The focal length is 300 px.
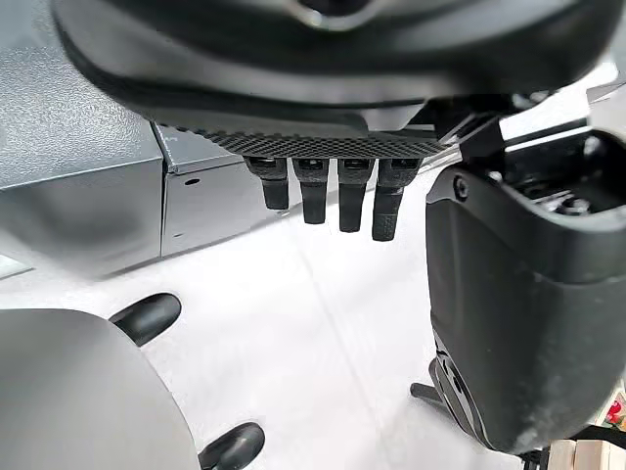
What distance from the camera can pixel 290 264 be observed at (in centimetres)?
60.6

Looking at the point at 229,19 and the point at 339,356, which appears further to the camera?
the point at 339,356

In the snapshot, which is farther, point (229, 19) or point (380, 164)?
point (380, 164)

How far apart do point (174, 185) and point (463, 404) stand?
0.175 m

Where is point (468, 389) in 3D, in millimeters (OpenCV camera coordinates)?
(40, 42, 86)

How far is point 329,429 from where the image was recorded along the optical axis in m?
0.639

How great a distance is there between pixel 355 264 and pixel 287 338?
21.2 centimetres

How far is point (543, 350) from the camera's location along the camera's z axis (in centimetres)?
5.9

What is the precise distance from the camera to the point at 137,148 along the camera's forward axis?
0.481 ft

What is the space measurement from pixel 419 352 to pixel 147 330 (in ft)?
1.884

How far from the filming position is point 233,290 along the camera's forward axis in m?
0.563

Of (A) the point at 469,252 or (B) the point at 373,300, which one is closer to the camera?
(A) the point at 469,252

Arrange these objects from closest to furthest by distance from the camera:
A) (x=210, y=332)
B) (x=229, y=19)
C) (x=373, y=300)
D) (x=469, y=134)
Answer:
(x=229, y=19) < (x=469, y=134) < (x=210, y=332) < (x=373, y=300)

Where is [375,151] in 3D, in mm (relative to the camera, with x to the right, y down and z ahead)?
(12, -25, 80)

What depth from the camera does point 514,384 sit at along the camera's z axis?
0.069m

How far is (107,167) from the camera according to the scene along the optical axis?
153 mm

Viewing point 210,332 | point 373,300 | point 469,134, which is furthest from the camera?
point 373,300

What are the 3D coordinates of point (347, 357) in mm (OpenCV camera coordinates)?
(42, 249, 654)

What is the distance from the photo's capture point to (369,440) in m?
0.674

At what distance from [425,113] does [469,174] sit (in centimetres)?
1.6

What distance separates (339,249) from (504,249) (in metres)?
0.585

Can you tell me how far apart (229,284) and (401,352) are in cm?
42.4

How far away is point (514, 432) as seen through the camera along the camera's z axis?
0.074m
